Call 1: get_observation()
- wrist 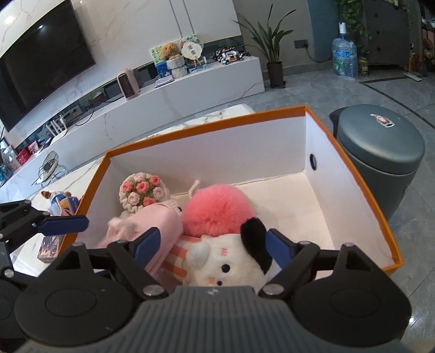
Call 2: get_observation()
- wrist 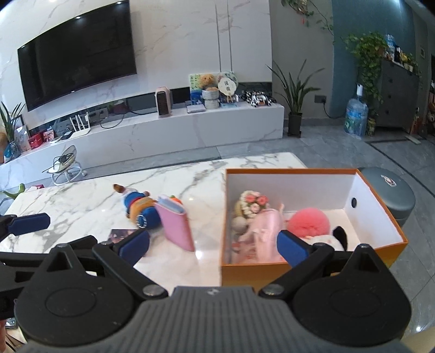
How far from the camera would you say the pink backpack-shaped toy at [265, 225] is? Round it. 29cm.
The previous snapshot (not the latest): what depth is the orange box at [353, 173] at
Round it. 14cm.
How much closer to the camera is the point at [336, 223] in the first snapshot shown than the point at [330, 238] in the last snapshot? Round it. 9cm.
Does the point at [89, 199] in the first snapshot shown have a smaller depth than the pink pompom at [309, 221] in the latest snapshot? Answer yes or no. Yes.
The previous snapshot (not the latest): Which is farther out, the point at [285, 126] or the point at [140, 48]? The point at [140, 48].
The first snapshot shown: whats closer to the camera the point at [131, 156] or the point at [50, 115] The point at [131, 156].
